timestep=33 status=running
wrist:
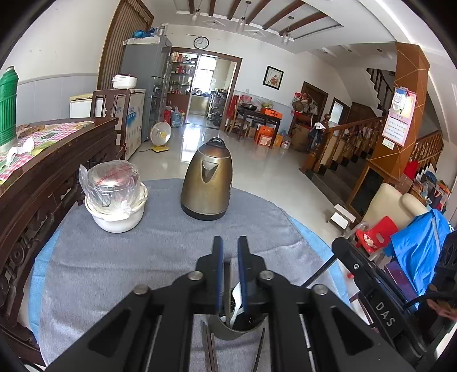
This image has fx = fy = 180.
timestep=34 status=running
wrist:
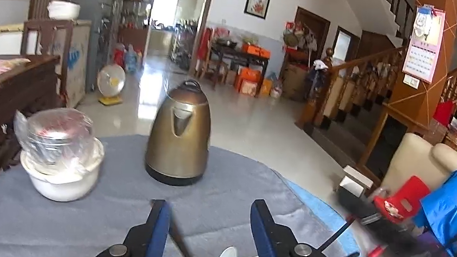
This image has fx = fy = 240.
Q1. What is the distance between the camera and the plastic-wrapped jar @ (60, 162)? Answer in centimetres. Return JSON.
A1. {"answer_cm": 35.2}

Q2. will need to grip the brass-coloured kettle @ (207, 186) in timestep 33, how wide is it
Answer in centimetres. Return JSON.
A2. {"answer_cm": 13.7}

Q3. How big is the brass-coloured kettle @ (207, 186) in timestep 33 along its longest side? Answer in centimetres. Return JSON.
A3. {"answer_cm": 24.5}

